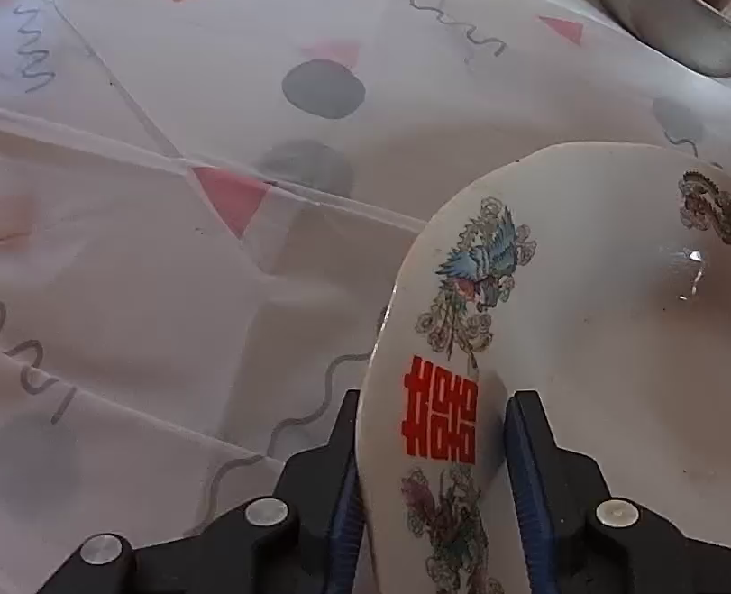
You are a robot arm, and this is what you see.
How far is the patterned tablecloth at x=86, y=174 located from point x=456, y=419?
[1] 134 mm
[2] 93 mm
[1] 134 mm
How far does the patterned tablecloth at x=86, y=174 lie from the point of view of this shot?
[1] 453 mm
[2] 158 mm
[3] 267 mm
[2] 158 mm
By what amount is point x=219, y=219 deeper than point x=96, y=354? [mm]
26 mm
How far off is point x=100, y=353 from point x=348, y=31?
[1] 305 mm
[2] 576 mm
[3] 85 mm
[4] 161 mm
[4] 161 mm
